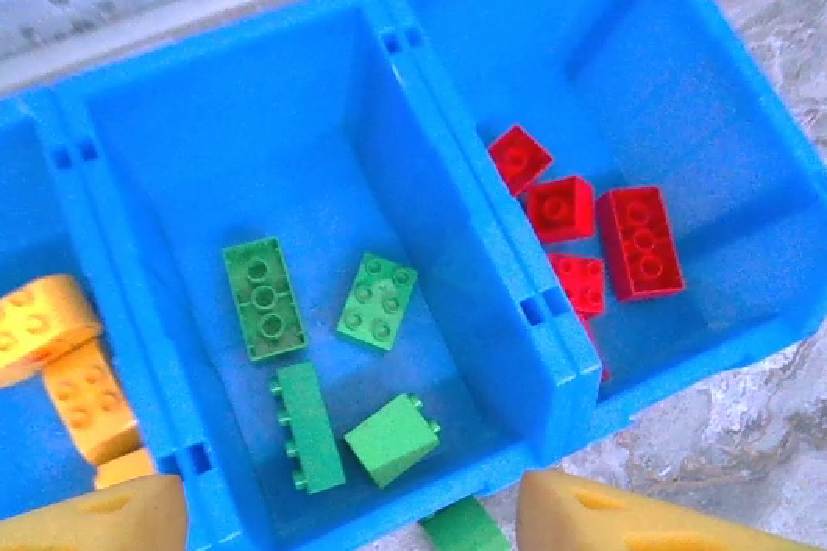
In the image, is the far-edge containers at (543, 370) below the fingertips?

no

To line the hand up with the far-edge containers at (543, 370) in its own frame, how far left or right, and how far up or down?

right by 7.8 centimetres; down by 6.8 centimetres

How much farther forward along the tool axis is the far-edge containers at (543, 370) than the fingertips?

13.7 centimetres

